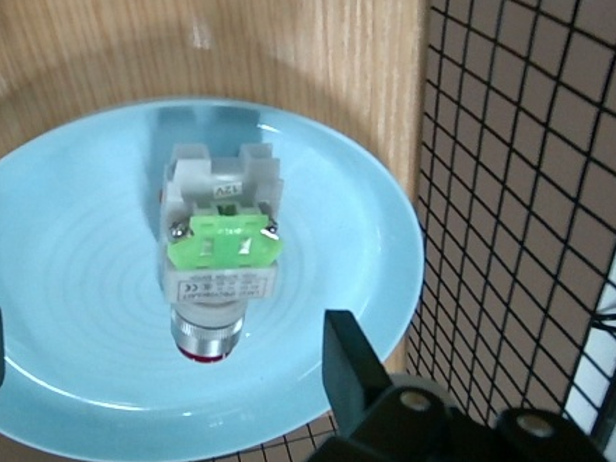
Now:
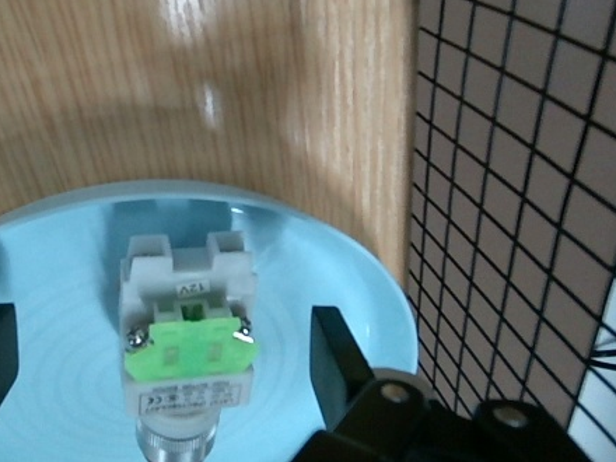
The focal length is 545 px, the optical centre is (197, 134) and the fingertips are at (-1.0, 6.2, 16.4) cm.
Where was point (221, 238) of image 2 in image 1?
[253, 149]
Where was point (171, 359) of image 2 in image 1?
[207, 250]
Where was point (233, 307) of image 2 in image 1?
[262, 207]
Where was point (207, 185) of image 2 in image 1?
[241, 102]
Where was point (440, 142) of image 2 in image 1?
[450, 69]
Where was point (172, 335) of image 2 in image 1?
[209, 227]
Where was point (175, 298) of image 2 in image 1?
[212, 199]
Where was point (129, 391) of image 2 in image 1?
[171, 277]
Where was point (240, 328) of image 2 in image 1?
[267, 226]
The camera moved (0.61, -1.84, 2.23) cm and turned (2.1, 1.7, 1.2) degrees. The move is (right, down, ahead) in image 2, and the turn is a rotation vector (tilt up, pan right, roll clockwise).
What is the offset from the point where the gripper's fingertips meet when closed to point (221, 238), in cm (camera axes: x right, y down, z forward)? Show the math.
In image 1: (253, 149)
Lens distortion: small
Without the rotation = (253, 149) rotated by (-2.1, -1.7, -1.2) degrees = (237, 168)
Parallax in y = 168 − 238 = -70 px
Pixels from centre = 168 − 134 = 34 px
Depth = (focal length × move down − pixels from centre × move ahead) / parallax = (545 × (-1.84) − 34 × 2.23) / (-70) = (-1002.8 − 75.82) / (-70) = -1078.62 / (-70) = 15.4 cm
Right of the camera = (x − centre x) × depth / focal length = (221 − 197) × 15.4 / 545 = 0.7 cm
Down from the camera = (y − centre y) × depth / focal length = (238 − 134) × 15.4 / 545 = 2.9 cm
Offset = (right, down, depth) − fingertips = (0.7, 2.9, 15.4) − (-1.0, 6.2, 16.4) = (1.7, -3.3, -1.0) cm
Is that point where the fingertips would close? no
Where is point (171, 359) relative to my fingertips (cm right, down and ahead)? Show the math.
In image 1: (207, 250)
Lens distortion: small
Without the rotation = (207, 250) rotated by (-2.1, -1.7, -1.2) degrees = (194, 271)
Parallax in y = 271 − 359 = -88 px
Pixels from centre = 271 − 134 = 137 px
Depth = (focal length × move down − pixels from centre × move ahead) / parallax = (545 × (-1.84) − 137 × 2.23) / (-88) = (-1002.8 − 305.51) / (-88) = -1308.31 / (-88) = 14.9 cm
Right of the camera = (x − centre x) × depth / focal length = (171 − 197) × 14.9 / 545 = -0.7 cm
Down from the camera = (y − centre y) × depth / focal length = (359 − 134) × 14.9 / 545 = 6.2 cm
Offset = (right, down, depth) − fingertips = (-0.7, 6.2, 14.9) − (-1.0, 6.2, 16.4) = (0.3, 0.0, -1.5) cm
Is that point where the fingertips would close? yes
